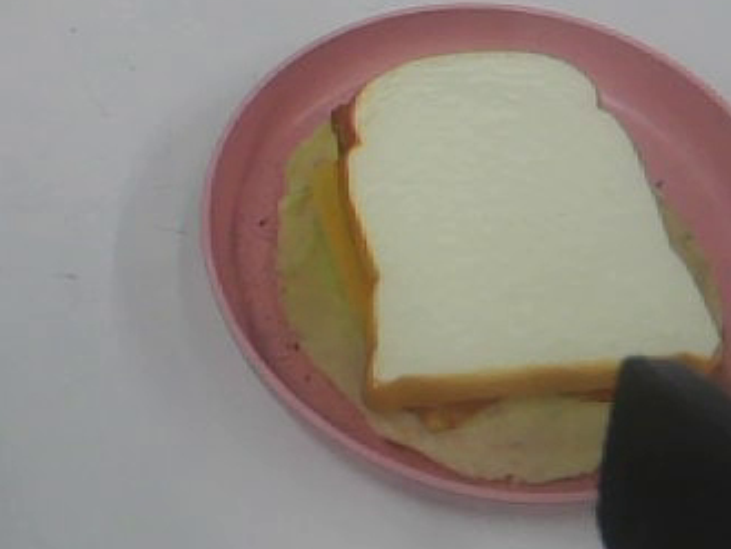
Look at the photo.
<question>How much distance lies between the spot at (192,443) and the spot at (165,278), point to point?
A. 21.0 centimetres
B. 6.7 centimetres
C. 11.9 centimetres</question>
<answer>B</answer>
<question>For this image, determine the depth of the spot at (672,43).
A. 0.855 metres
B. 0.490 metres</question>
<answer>B</answer>
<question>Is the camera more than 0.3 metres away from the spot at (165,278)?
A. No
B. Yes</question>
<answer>B</answer>
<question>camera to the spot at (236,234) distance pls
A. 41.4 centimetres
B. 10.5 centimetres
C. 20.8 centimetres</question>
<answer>A</answer>
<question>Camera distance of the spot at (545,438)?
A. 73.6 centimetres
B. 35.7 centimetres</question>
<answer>B</answer>
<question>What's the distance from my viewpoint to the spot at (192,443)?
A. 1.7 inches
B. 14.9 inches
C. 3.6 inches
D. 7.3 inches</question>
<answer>B</answer>
